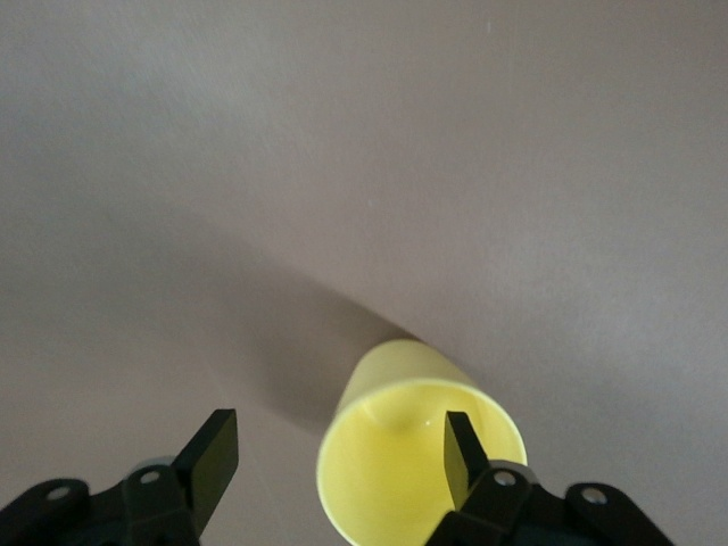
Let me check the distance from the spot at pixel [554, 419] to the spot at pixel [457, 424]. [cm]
I'd say 12.7 centimetres.
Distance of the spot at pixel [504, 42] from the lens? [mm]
It's about 214 millimetres away.
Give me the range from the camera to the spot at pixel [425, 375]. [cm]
Roughly 16.7 centimetres from the viewpoint.
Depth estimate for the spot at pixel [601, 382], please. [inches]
About 9.4 inches from the camera.
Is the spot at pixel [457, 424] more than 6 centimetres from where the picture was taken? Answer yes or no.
yes
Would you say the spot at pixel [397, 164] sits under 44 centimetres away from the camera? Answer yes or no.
yes
